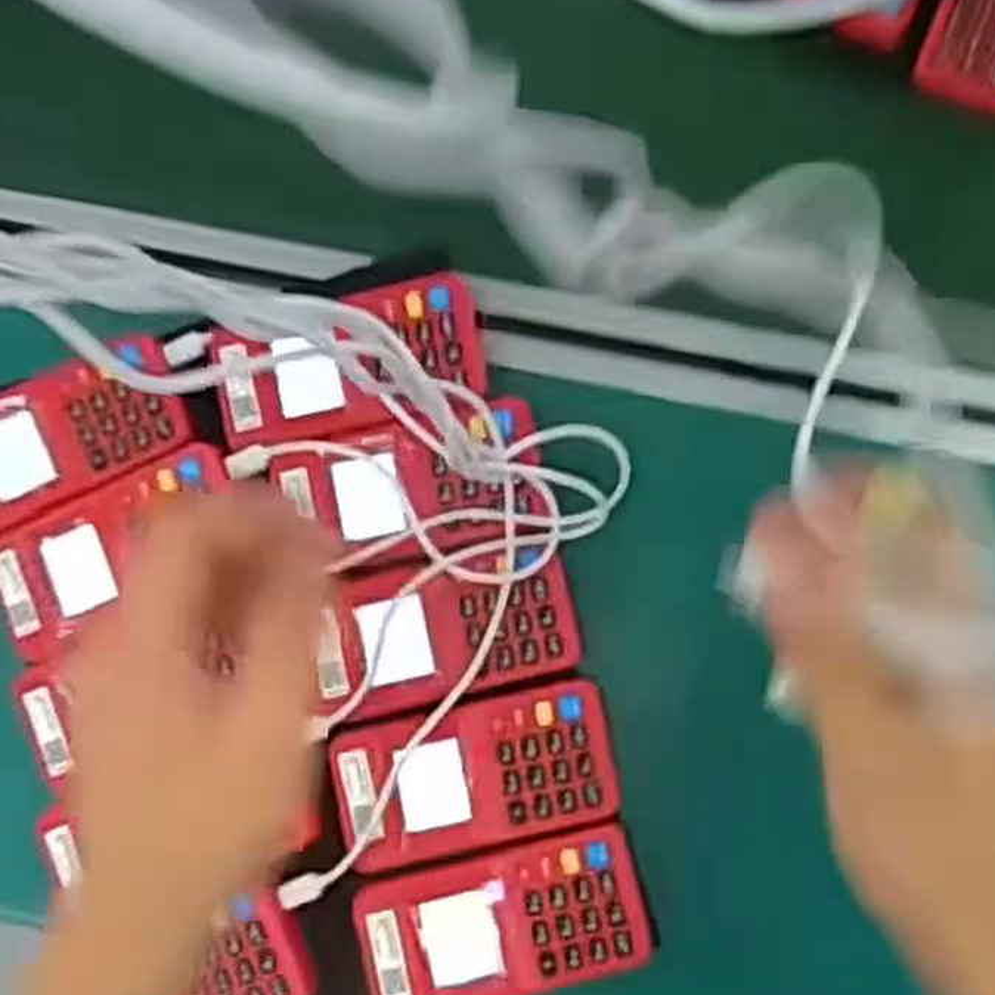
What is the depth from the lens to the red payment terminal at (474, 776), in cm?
51.2
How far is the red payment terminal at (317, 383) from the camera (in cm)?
52.9
